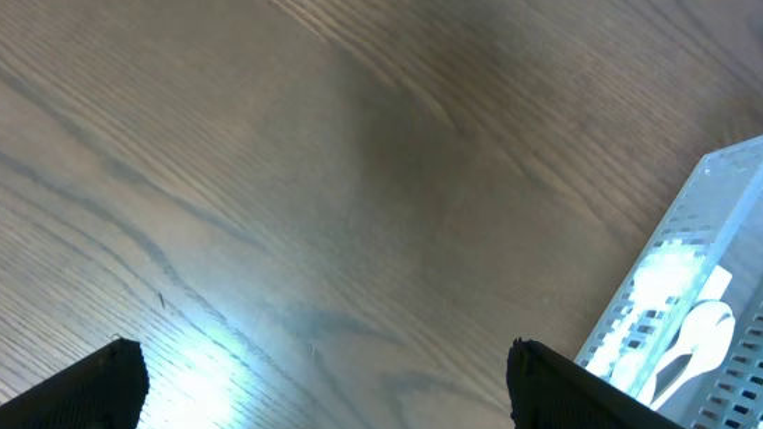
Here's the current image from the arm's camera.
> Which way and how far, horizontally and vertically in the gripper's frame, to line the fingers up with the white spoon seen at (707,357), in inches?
The sideways and vertical offset from the gripper's axis to the white spoon seen at (707,357) is 12.7 inches to the right and 8.1 inches down.
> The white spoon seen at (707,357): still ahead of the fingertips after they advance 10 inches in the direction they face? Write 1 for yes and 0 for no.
0
